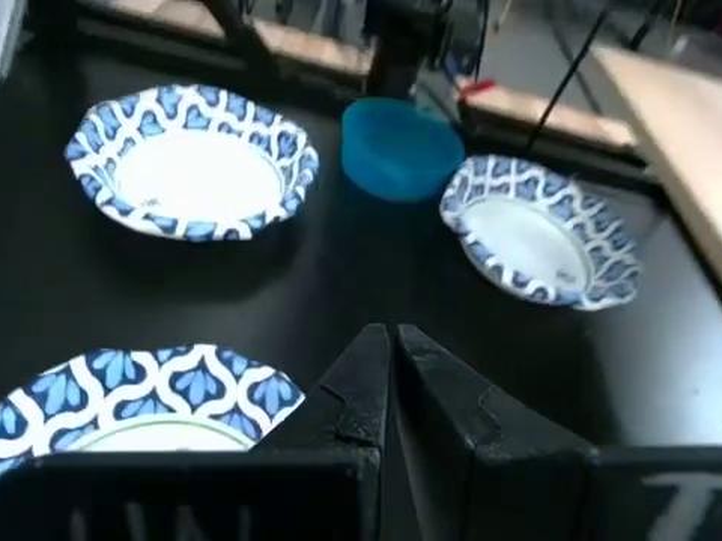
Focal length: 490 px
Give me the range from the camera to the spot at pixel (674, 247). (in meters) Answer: The depth is 0.523 m.
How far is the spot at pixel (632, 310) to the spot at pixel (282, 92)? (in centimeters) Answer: Approximately 41.3 cm.
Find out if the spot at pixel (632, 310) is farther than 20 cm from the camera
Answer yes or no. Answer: yes
